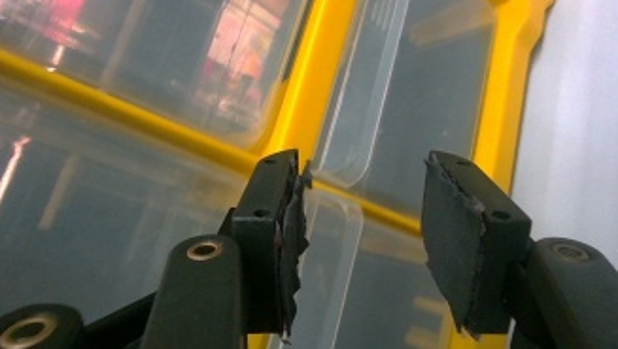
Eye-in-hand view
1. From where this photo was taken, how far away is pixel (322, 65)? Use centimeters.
Estimated at 12.5 cm.
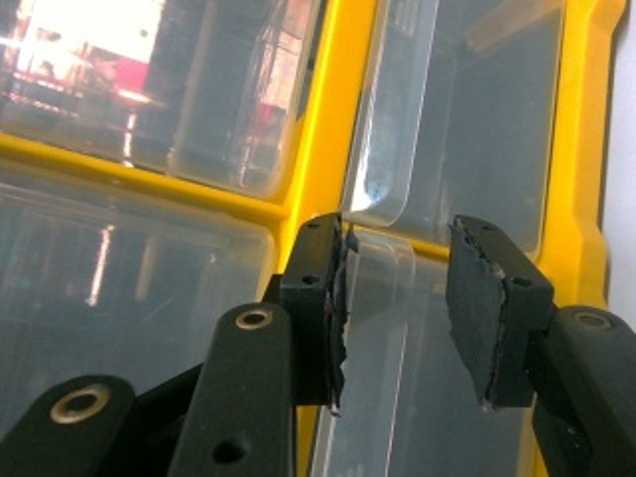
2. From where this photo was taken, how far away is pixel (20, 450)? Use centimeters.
Estimated at 5.0 cm.
